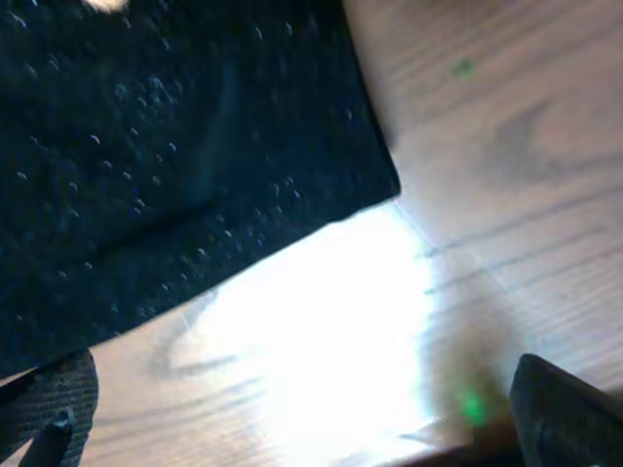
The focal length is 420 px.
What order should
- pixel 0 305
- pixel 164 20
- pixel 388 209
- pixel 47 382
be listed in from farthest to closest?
pixel 0 305 → pixel 388 209 → pixel 164 20 → pixel 47 382

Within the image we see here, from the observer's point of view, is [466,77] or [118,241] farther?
[118,241]

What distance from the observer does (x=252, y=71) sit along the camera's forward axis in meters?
0.189

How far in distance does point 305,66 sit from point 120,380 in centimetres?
22.1

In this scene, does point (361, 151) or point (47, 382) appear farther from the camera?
point (361, 151)

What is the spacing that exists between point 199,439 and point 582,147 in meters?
0.286

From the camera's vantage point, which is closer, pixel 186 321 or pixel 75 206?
pixel 75 206

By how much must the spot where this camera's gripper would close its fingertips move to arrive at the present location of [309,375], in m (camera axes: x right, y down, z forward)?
(0.001, 0.053, 0.165)

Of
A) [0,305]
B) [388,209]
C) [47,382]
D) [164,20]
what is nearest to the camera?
[47,382]

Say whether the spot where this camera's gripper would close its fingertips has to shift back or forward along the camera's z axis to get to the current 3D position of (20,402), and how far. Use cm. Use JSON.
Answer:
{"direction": "back", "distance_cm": 2.6}

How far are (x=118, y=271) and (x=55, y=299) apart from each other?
0.046 m

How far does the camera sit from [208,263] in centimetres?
23.0

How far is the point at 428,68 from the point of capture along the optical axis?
188mm

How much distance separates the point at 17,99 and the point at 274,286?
0.157 m

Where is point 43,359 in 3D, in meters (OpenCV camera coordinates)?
(-0.168, 0.079, 0.258)

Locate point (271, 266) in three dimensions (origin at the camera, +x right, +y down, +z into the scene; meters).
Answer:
(-0.022, 0.018, 0.230)

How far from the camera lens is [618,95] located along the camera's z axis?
0.627ft

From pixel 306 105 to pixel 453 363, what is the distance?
173 mm

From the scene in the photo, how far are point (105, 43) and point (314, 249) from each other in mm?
139

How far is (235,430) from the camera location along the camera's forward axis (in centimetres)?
28.0

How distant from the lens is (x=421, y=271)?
229 mm

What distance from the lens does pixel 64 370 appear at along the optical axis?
0.268 ft

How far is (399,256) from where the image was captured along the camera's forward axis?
0.226 m

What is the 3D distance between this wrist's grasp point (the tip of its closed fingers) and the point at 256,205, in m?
0.132

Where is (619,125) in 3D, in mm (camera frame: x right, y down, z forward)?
(143, -50, 196)

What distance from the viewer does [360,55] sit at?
7.37 inches

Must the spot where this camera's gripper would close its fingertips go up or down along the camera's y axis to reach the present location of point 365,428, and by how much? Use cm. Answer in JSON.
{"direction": "down", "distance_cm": 9.4}
